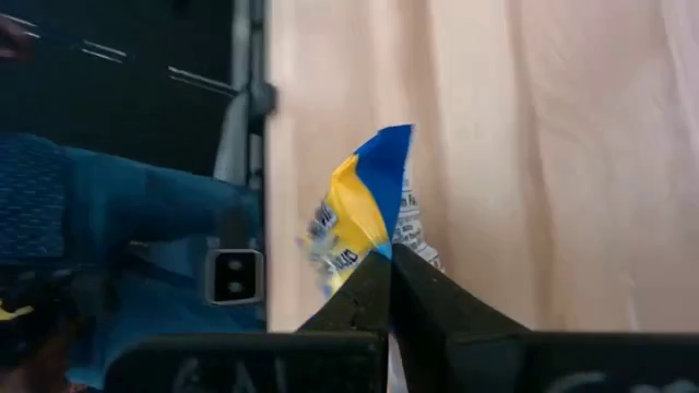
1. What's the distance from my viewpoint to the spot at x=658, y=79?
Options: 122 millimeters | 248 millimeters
122 millimeters
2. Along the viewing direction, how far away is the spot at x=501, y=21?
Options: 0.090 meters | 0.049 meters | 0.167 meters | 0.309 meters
0.167 meters
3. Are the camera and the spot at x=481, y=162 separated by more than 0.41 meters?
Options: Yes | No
No
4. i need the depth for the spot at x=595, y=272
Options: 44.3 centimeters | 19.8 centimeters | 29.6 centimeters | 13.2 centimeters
13.2 centimeters
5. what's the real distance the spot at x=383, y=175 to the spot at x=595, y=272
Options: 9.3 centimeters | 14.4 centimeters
9.3 centimeters
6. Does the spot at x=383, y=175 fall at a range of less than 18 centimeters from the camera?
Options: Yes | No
Yes
